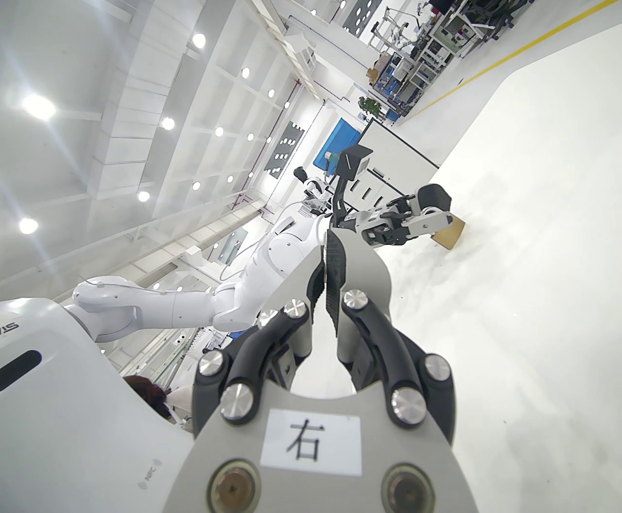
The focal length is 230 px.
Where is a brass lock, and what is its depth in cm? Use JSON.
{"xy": [451, 234], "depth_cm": 32.1}
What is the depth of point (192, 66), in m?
3.895
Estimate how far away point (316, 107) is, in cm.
649.0
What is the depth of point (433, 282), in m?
0.317
